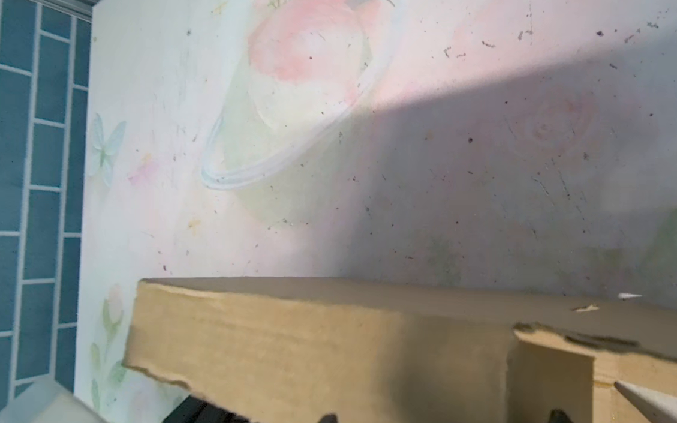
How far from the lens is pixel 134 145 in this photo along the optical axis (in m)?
0.594

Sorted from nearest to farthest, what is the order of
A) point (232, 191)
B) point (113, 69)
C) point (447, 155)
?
1. point (447, 155)
2. point (232, 191)
3. point (113, 69)

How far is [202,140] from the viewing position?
19.00 inches

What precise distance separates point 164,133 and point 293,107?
0.225m

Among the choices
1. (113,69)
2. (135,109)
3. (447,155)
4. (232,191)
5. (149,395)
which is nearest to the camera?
(447,155)

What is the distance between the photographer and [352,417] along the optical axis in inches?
4.48

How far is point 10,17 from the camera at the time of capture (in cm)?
70.9

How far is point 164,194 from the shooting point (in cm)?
53.2

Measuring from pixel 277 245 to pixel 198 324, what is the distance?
7.90 inches

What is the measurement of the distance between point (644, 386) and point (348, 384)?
16.4 cm

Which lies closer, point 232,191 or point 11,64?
point 232,191

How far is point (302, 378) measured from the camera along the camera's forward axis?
132 millimetres

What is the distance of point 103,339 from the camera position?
0.614 m

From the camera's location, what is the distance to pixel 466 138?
25.8 centimetres

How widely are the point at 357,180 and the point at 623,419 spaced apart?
227 millimetres

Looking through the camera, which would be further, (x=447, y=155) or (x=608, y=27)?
(x=447, y=155)

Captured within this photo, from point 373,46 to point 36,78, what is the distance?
0.612 m

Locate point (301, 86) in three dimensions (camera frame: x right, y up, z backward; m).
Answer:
(-0.028, 0.105, -0.378)

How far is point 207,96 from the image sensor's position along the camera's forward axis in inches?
19.04

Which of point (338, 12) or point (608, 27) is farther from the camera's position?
point (338, 12)

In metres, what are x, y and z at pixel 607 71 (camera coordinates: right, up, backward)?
(0.150, 0.074, -0.197)

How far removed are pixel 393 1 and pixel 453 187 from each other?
14.9cm

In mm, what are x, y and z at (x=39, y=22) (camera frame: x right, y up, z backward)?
(-429, 266, -730)
